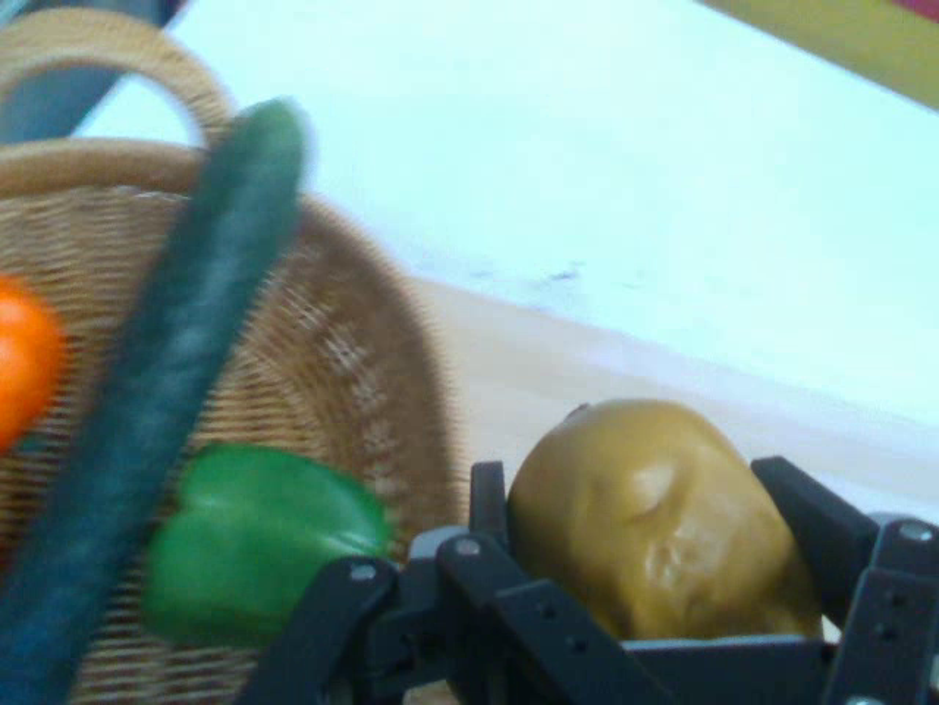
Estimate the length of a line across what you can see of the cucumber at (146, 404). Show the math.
Actual size ≈ 3.3 cm
Opposite edges: (102, 383), (195, 428)
Size in the image = √((195 - 102)² + (428 - 383)²) = 103 px
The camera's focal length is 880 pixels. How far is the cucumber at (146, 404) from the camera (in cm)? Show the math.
Depth = focal length × actual size / size in the image = 880 × 3.3 / 103 = 28.2 cm
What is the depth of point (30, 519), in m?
0.35
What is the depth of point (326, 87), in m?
0.47
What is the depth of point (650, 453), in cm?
15.1
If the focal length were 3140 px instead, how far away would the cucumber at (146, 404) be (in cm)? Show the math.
Depth = focal length × actual size / size in the image = 3140 × 3.3 / 103 = 100.6 cm
